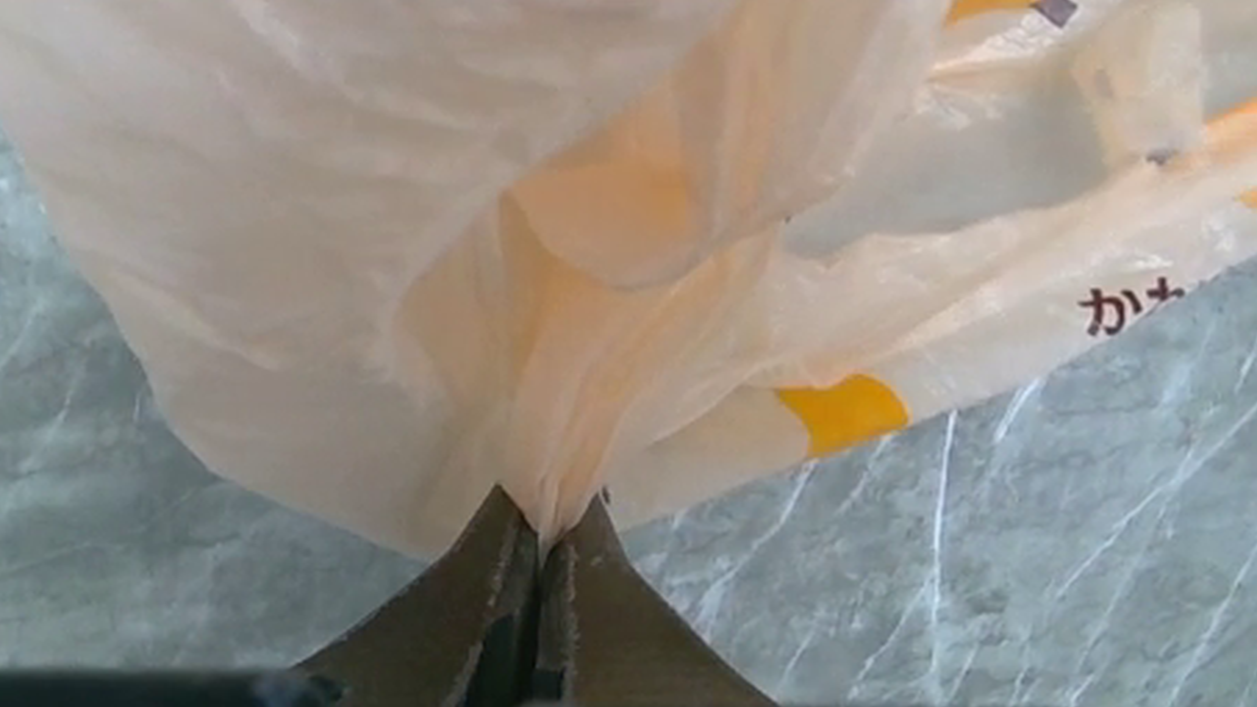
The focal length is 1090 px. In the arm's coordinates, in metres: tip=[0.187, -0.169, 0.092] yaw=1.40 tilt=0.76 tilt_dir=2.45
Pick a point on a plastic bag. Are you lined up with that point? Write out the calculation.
Plastic bag: pixel (420, 253)
Spot straight below the gripper: (397, 362)
Error right in the picture ≈ -0.013 m, after correcting for the viewing angle (in raw pixels, the point is right of the landing spot)
Error up in the picture ≈ 0.031 m
Picture right, in the arm's axes = (cos(yaw), sin(yaw)) = (cos(1.40), sin(1.40)) = (0.170, 0.985)
Picture up, in the arm's axes = (-sin(yaw), cos(yaw)) = (-0.985, 0.170)
Move = error right * picture right + error up * picture up = -0.013 * (0.170, 0.985) + 0.031 * (-0.985, 0.170) = (-0.033, -0.008) m
Target = tip + move = (0.187, -0.169) + (-0.033, -0.008) = (0.154, -0.177) m
Distance to move = sqrt((-0.033)^2 + (-0.008)^2) = 0.034 m
Lined up (within 0.02 m)? 0.034 >= 0.02, so no
